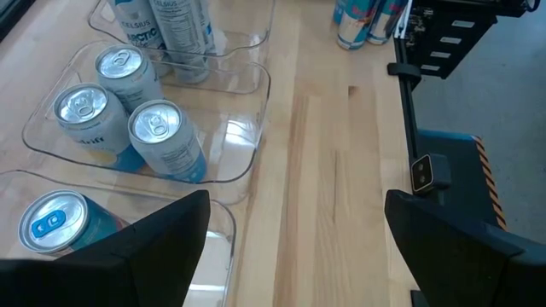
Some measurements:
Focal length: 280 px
Input: Along the gripper's pointing direction, how far is the fingertip plane from the blue-marked can at [65, 222]? Report lengths in centimetres.
Output: 9.4 cm
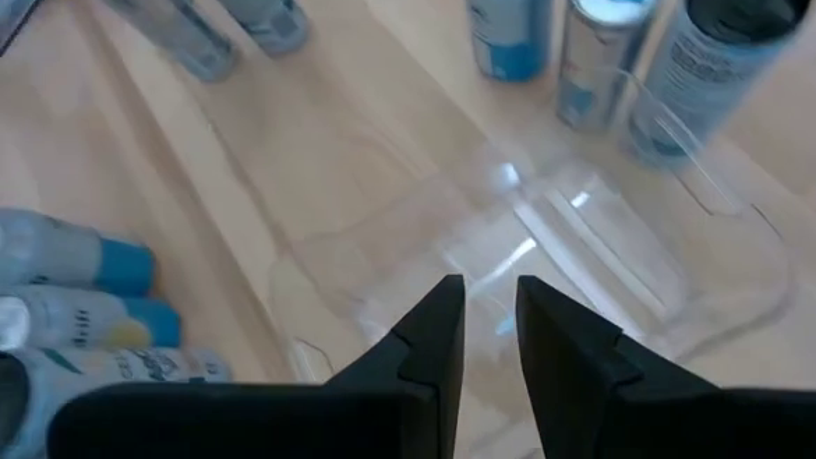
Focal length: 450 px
Input: Along the gripper's pointing direction, how far is the fingertip plane from the blue soda can at [57, 254]? Report lengths in centimetres.
Output: 18.5 cm
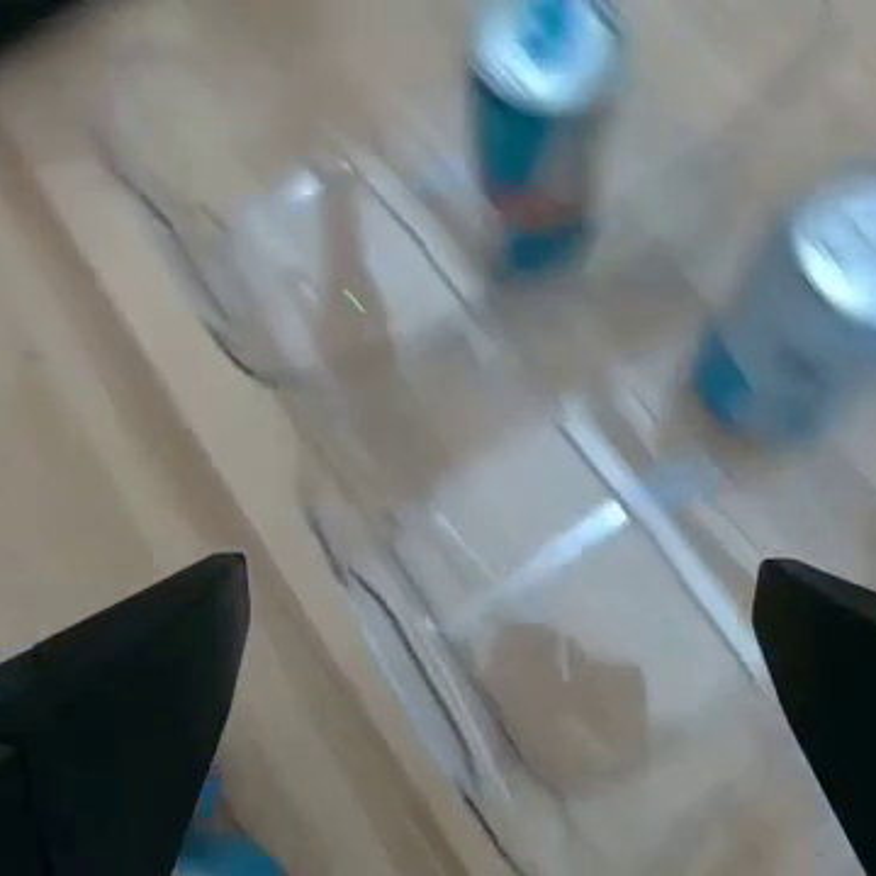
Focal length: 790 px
Input: Along the gripper's pointing direction, how far is the fingertip plane from the blue-marked can at [548, 40]? Report lengths in centimetres.
Output: 18.7 cm
